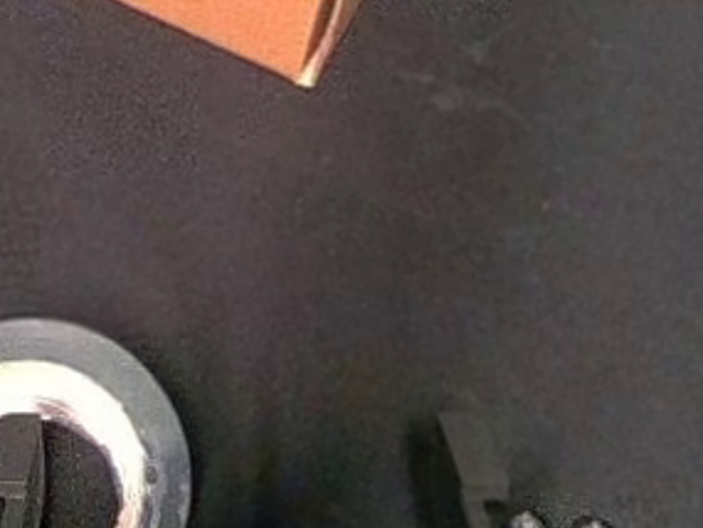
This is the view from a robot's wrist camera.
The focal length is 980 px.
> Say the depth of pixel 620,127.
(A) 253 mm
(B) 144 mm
(A) 253 mm
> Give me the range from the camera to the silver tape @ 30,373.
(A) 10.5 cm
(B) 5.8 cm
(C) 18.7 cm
(C) 18.7 cm
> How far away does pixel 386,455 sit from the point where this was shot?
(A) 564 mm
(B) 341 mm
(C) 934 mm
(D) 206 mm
(D) 206 mm
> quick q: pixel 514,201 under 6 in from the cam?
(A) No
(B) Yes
(A) No
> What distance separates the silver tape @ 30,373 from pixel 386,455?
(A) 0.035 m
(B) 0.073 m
(B) 0.073 m
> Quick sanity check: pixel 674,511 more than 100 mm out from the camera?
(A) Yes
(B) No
(A) Yes
